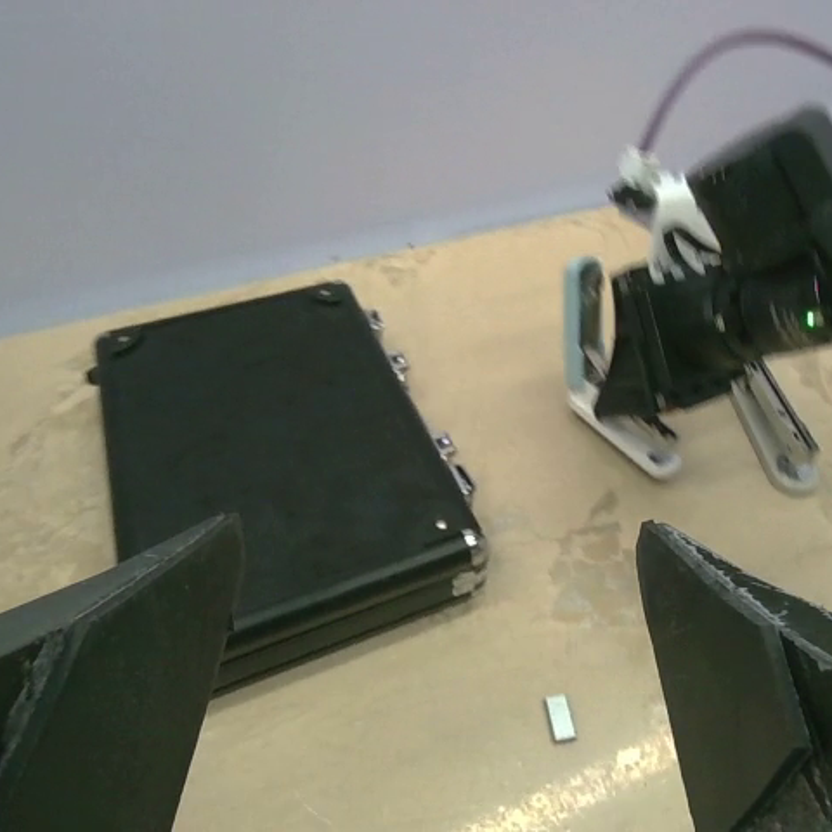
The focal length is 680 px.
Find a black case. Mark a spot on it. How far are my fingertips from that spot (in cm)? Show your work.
Where the fingertips would meet: at (439, 533), depth: about 14.8 cm
Black case: at (267, 411), depth: about 46.5 cm
Forward = object depth - fingertip depth = 46.5 - 14.8 = 31.7 cm
Right of the fingertips: about -13.6 cm
Down from the fingertips: about -3.1 cm
Straight-line distance = sqrt(forward^2 + right^2 + down^2) = sqrt(31.7^2 + (-13.6)^2 + (-3.1)^2) = 34.6 cm
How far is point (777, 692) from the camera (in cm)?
8.2
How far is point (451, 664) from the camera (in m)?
0.409
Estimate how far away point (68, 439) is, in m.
0.523
